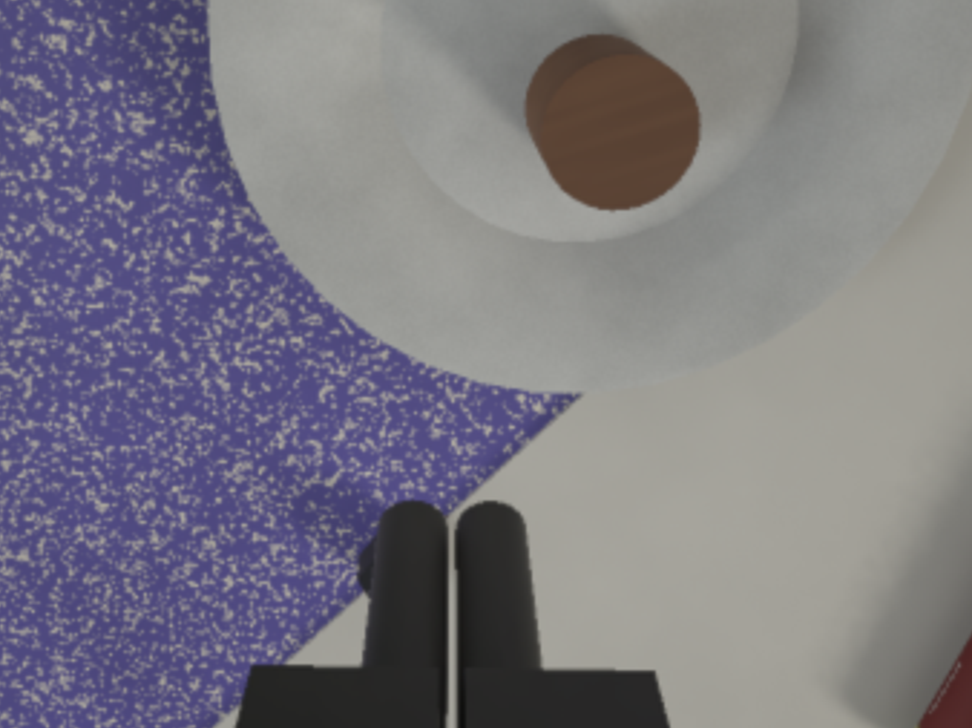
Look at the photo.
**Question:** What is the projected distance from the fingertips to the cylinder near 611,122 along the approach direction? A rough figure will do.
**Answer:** roughly 0.07 m

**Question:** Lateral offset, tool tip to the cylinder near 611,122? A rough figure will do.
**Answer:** 0.03 m to the right

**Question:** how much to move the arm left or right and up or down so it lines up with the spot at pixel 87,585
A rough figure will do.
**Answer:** 0.11 m to the left, 0.10 m down

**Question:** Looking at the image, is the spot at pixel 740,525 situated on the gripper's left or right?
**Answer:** right

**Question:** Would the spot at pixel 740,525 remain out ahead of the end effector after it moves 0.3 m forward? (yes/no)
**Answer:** no

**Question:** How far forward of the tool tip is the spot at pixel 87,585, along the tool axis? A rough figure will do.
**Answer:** roughly 0.10 m

